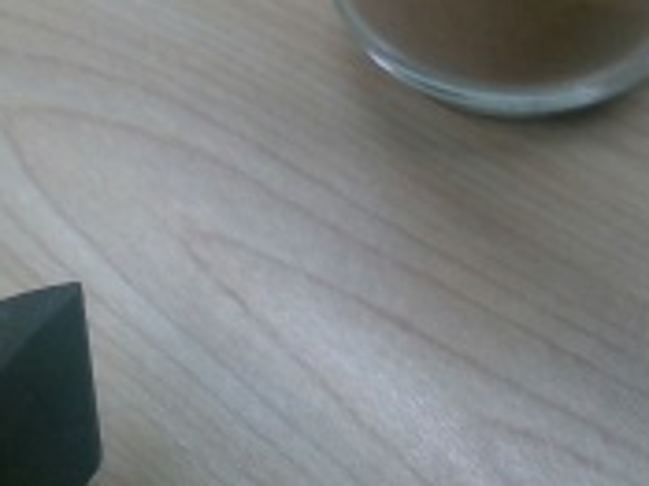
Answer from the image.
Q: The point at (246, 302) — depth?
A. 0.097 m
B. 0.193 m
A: A. 0.097 m
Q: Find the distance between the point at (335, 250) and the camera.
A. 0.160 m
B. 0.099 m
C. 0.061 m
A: B. 0.099 m
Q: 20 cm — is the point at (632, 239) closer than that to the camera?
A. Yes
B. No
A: A. Yes
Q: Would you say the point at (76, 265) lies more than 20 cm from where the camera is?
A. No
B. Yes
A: A. No
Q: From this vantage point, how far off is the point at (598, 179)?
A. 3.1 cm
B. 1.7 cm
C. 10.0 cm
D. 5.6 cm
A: C. 10.0 cm
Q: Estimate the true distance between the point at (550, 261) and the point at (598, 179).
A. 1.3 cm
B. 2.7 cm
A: A. 1.3 cm
